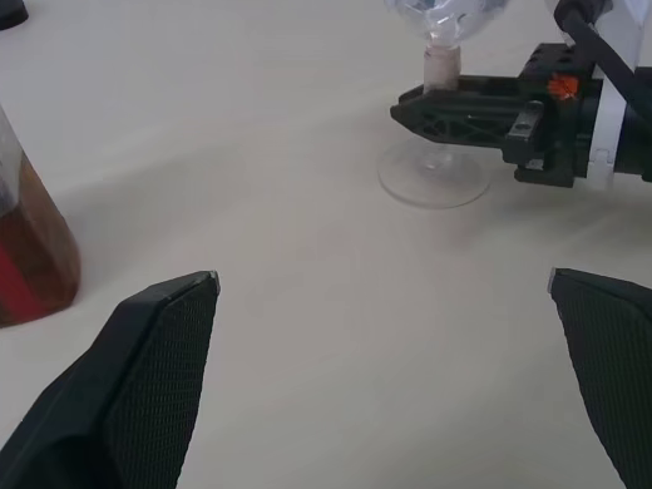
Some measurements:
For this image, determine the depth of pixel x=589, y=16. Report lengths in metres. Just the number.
0.179
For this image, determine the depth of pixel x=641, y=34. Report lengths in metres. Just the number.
0.189
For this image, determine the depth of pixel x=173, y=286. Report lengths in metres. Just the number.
0.089
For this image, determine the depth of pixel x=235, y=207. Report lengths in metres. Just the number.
0.280
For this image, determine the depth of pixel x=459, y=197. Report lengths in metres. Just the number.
0.278
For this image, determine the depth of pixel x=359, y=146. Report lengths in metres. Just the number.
0.319
